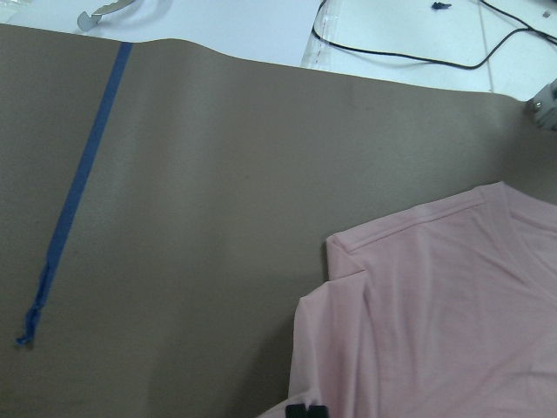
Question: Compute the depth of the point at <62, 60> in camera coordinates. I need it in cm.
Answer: Somewhere near 33.7cm.

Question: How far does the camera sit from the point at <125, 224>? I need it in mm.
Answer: 287mm or so.

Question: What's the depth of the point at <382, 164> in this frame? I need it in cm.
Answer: Roughly 33.1cm.

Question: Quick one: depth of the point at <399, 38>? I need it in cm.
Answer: About 53.9cm from the camera.

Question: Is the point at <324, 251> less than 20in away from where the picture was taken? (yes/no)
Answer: Yes

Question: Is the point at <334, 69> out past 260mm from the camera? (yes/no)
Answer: Yes

